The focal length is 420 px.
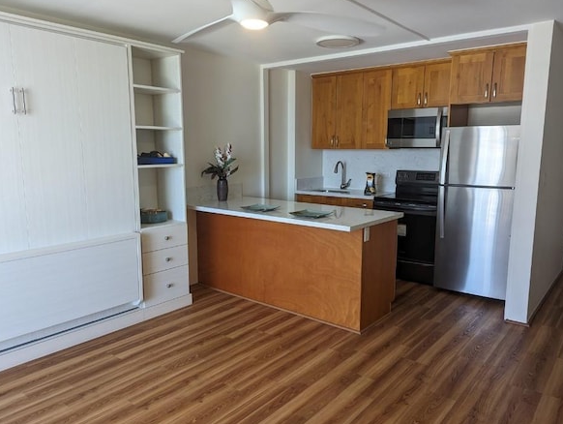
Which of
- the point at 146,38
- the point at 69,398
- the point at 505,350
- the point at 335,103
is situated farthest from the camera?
the point at 335,103

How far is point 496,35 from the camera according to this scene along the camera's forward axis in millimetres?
3269

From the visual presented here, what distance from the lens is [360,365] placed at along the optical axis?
274cm

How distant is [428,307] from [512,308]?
67cm

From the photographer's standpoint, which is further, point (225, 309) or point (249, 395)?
point (225, 309)

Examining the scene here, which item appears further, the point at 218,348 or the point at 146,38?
the point at 146,38

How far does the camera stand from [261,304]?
3.83 metres

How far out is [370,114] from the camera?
483cm

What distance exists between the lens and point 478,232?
3797 millimetres

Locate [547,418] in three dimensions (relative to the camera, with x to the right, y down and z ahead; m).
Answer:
(1.39, 1.08, 2.18)

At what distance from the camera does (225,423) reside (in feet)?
7.11

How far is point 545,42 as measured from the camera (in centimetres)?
304

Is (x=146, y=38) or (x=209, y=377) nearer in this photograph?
(x=209, y=377)

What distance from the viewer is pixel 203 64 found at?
13.8 feet

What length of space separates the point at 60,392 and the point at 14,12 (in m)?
2.50

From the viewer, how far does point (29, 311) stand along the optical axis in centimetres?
277

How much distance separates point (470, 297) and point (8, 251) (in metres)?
3.77

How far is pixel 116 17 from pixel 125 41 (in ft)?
0.52

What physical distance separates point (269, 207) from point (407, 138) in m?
1.80

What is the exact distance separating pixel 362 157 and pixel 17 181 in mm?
3797

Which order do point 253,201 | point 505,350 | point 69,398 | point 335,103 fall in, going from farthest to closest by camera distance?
1. point 335,103
2. point 253,201
3. point 505,350
4. point 69,398

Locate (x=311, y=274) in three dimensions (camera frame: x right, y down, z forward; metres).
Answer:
(0.25, 0.51, 3.43)

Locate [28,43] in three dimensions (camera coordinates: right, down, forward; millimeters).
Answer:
(-1577, -1052, 2688)
